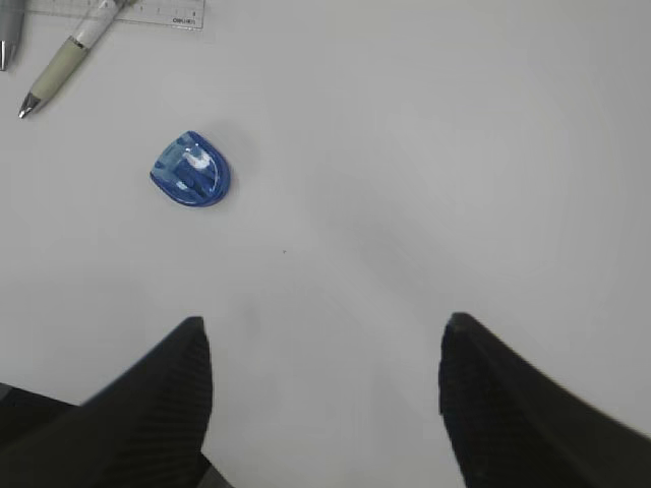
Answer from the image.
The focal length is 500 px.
distance the surface at [495, 253] and the surface at [407, 235]
Report lengths in centimeters. 5.2 centimetres.
How far are the surface at [550, 72] and the surface at [556, 212] from each other? Report lengths in centimeters. 8.1 centimetres.
What distance separates the surface at [362, 220] from the camera? Report lengths in centimeters. 29.2 centimetres.
Depth estimate for the surface at [550, 72], please. Report lengths in centimeters. 28.9 centimetres.
How far away does the surface at [407, 235] sit from the point where this was shot? Report lengths in centimeters. 29.2 centimetres.
